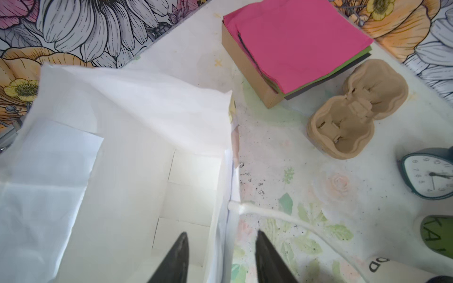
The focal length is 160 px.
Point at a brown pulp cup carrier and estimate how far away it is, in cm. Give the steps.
Location: (340, 128)
Edge pixels: (322, 149), (394, 70)
Apparent span = √((394 − 322)² + (149 − 70)²) = 107 px
Actual span ≈ 21.6 cm
Distance = focal length × actual span ÷ apparent span = 160 × 21.6 ÷ 107 = 32.3 cm
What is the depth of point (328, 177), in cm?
34.1
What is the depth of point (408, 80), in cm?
38.5
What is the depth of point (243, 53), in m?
0.34
